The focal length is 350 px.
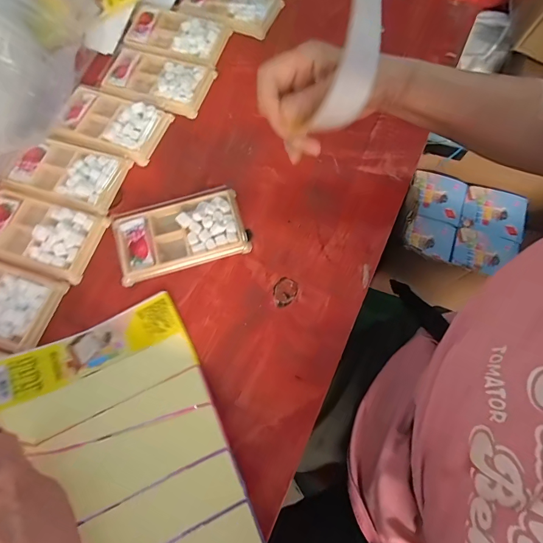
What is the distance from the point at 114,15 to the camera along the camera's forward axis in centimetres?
47.7

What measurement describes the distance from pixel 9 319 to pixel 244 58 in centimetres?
42.9

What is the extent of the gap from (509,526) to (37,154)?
54.3 centimetres

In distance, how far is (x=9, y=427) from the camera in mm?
292

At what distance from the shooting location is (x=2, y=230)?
379 millimetres

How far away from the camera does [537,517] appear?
0.171 m

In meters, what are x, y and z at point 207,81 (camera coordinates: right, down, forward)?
(-0.083, -0.246, 0.449)

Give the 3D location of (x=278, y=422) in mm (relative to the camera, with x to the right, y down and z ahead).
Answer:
(6, 139, 317)

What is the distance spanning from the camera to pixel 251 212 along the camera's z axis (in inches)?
15.46

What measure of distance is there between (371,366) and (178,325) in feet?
0.830

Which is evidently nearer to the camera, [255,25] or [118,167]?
[118,167]

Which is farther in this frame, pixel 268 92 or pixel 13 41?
pixel 13 41

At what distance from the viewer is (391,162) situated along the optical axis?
409 mm

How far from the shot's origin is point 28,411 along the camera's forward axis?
0.304 meters

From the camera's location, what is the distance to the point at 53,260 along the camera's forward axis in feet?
1.206

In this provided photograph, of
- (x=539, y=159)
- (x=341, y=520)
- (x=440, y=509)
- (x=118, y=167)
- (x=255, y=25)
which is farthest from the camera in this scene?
(x=255, y=25)

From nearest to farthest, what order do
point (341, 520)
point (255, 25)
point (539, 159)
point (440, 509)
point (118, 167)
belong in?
point (440, 509) < point (539, 159) < point (341, 520) < point (118, 167) < point (255, 25)

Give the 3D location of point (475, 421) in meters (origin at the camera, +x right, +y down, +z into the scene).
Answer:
(0.138, 0.101, 0.233)

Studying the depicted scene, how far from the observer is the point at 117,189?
0.406 meters

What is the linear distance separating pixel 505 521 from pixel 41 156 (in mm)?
541

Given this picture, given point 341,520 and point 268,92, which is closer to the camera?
point 268,92

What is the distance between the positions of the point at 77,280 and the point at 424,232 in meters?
0.849

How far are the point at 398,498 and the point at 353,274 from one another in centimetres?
20.8
